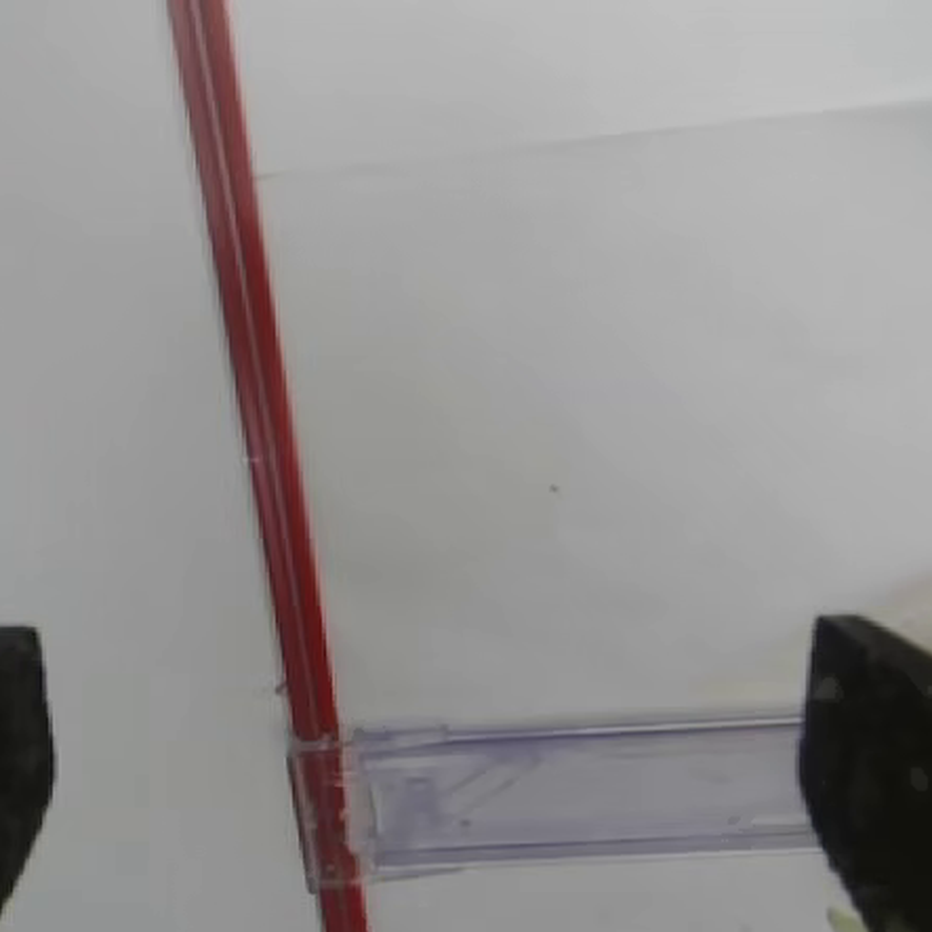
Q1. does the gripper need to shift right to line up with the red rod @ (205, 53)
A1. nope

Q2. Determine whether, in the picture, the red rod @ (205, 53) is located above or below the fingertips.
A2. above

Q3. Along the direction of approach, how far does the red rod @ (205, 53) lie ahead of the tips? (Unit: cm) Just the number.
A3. 10.4

